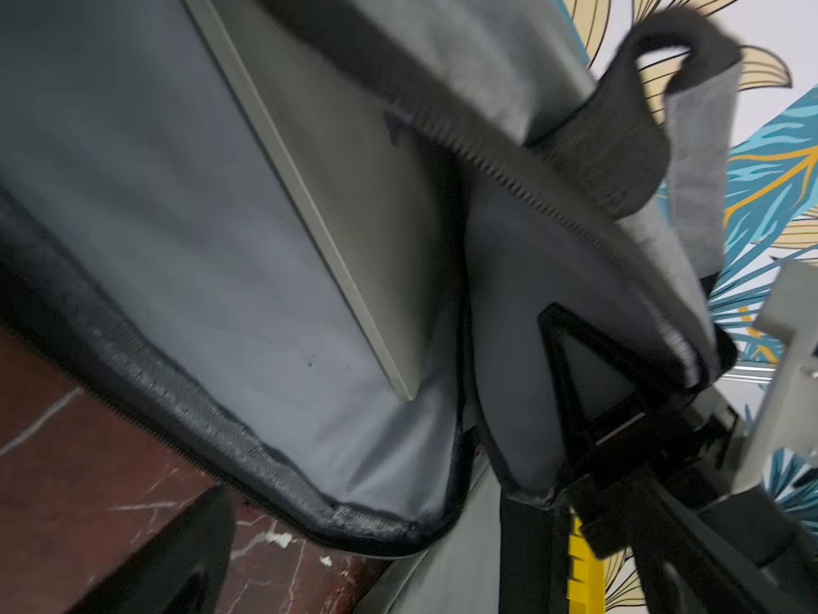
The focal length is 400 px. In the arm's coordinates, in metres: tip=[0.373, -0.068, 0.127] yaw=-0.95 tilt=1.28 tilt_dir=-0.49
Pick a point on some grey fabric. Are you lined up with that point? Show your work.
Grey fabric: pixel (25, 18)
Going straight down, the gripper lands at: (113, 436)
Error right in the image: about -0.026 m
Error up in the image: about 0.110 m
Image right, in the arm's axes = (cos(yaw), sin(yaw)) = (cos(-0.95), sin(-0.95)) = (0.582, -0.813)
Image up, in the arm's axes = (-sin(yaw), cos(yaw)) = (0.813, 0.582)
Move = error right * image right + error up * image up = -0.026 * (0.582, -0.813) + 0.110 * (0.813, 0.582) = (0.074, 0.085) m
Goal = tip + move = (0.373, -0.068) + (0.074, 0.085) = (0.447, 0.017) m
Length of the move = sqrt(0.074^2 + 0.085^2) = 0.113 m
Lined up (within 0.02 m)? 0.113 >= 0.02, so no
